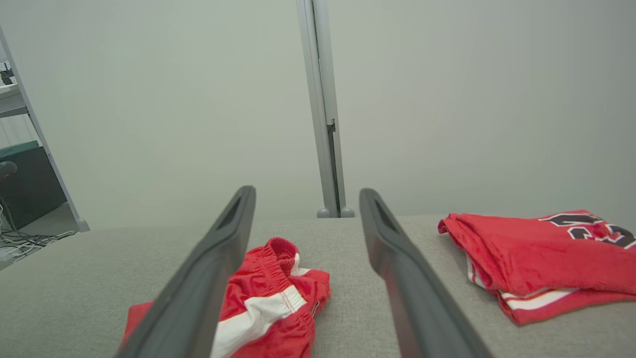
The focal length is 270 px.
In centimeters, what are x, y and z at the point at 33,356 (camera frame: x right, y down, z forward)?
(-30.9, 19.3, 25.6)

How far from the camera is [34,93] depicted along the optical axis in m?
0.811

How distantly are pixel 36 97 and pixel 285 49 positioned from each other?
0.879m

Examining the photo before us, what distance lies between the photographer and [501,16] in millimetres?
548

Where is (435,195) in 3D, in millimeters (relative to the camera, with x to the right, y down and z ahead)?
(312, 42, 714)

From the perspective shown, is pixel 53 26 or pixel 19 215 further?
pixel 19 215

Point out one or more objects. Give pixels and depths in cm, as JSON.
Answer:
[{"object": "jersey", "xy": [534, 254], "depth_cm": 27.8}, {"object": "garment", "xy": [274, 302], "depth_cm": 21.7}]

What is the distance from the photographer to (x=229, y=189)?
81.4 cm

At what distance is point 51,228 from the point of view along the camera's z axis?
150.0cm

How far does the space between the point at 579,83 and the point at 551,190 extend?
0.253 m

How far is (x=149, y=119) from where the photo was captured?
0.774 m

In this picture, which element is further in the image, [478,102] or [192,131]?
[192,131]

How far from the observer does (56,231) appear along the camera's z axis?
1462 millimetres

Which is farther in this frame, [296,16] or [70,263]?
[296,16]

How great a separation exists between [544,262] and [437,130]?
0.438m

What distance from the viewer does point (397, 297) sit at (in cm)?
7.1

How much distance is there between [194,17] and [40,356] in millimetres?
720

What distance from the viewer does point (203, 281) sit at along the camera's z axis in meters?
0.066
